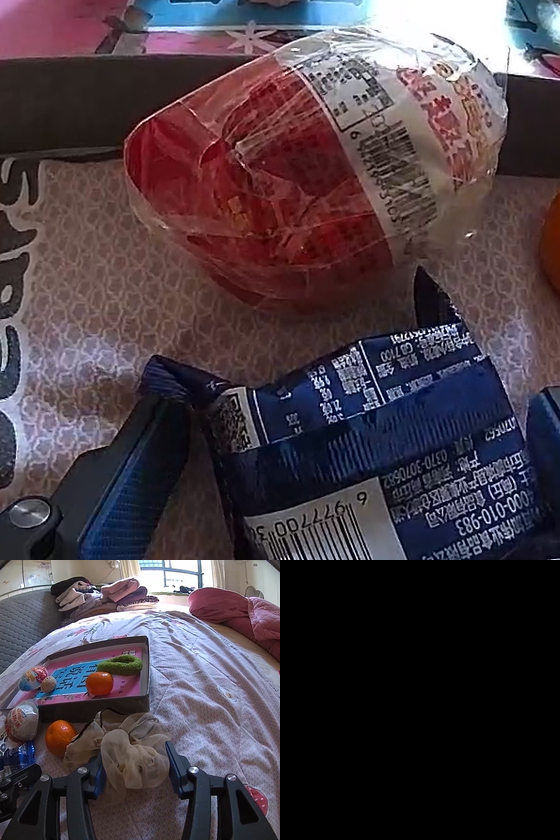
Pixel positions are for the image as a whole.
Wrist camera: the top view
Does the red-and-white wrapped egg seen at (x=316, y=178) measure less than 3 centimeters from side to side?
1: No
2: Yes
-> 1
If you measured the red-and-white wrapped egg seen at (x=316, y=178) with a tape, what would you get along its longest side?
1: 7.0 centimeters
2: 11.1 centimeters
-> 1
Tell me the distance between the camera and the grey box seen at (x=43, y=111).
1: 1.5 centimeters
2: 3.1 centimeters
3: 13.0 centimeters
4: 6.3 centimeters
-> 3
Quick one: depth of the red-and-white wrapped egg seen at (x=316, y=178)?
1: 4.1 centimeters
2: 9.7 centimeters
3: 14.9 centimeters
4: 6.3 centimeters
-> 2
